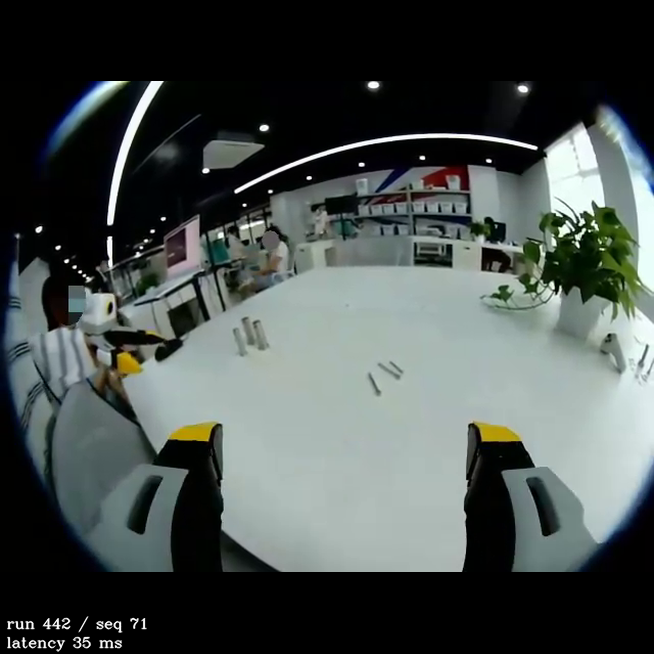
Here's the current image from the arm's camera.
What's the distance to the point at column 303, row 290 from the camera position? It's roughly 860 mm from the lens.
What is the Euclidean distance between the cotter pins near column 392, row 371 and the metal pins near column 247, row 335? Roughly 337 mm in a straight line.
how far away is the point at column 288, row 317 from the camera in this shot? 607 mm.
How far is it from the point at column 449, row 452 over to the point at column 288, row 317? That's roughly 524 mm.
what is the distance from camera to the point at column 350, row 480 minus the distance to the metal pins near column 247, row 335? Around -293 mm, I think.
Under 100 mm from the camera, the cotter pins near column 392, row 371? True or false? False
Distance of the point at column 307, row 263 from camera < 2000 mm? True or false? False
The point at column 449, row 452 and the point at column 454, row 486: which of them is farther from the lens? The point at column 449, row 452, by depth.
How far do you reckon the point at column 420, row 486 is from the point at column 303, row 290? 797 mm
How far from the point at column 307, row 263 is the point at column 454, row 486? approx 3740 mm
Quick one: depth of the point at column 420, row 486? It's roughly 164 mm from the lens.
